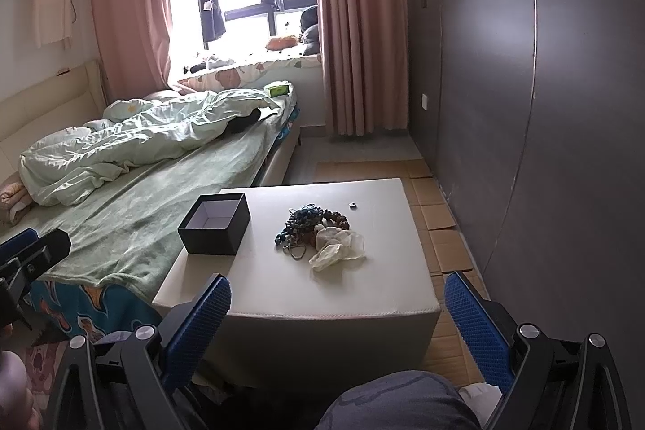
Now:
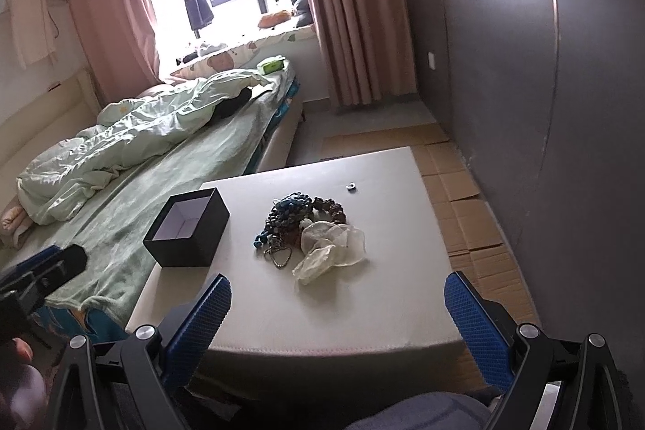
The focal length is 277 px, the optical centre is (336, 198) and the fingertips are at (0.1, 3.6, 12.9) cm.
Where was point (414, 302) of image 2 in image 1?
[401, 286]
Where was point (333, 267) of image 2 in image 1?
[339, 260]
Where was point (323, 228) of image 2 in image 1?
[333, 232]
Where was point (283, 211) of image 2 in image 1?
[302, 217]
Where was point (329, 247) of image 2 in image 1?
[338, 244]
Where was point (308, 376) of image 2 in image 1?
[316, 345]
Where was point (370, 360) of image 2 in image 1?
[367, 325]
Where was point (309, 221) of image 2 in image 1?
[322, 226]
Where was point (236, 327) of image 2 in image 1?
[263, 301]
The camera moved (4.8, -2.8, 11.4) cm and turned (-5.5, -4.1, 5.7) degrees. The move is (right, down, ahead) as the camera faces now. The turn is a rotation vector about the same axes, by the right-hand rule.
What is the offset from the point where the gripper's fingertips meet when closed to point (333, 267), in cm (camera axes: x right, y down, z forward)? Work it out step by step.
Match in image 1: (339, 260)
Lens distortion: small
Without the rotation = (339, 260) rotated by (5.5, 4.1, -5.7) degrees = (363, 231)
Disparity in y = 231 - 267 = -36 px
Pixels from centre = 231 - 198 = 33 px
Depth = (focal length * move down - pixels from centre * move ahead) / disparity = (277 * (-2.8) - 33 * 11.4) / (-36) = (-775.6 - 376.2) / (-36) = -1151.8 / (-36) = 32.0 cm
Right of the camera ≈ -0.4 cm
Down from the camera ≈ 8.2 cm
From the fingertips = (right, down, depth) - fingertips = (-0.4, 8.2, 32.0) - (0.1, 3.6, 12.9) = (-0.5, 4.6, 19.1) cm
Would the fingertips close on that exact spot? no
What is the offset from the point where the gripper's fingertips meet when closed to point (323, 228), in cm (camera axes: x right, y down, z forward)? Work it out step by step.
Match in image 1: (333, 232)
Lens distortion: small
Without the rotation = (333, 232) rotated by (5.5, 4.1, -5.7) degrees = (355, 204)
Disparity in x = 355 - 323 = 32 px
Pixels from centre = 355 - 336 = 19 px
Depth = (focal length * move right - pixels from centre * move ahead) / disparity = (277 * 4.8 - 19 * 11.4) / 32 = (1329.6 - 216.6) / 32 = 1113 / 32 = 34.8 cm
Right of the camera = (x - centre x) * depth / focal length = (323 - 336) * 34.8 / 277 = -1.6 cm
Down from the camera = (y - centre y) * depth / focal length = (228 - 198) * 34.8 / 277 = 3.8 cm
From the fingertips = (right, down, depth) - fingertips = (-1.6, 3.8, 34.8) - (0.1, 3.6, 12.9) = (-1.7, 0.2, 21.9) cm
Would the fingertips close on that exact spot? no
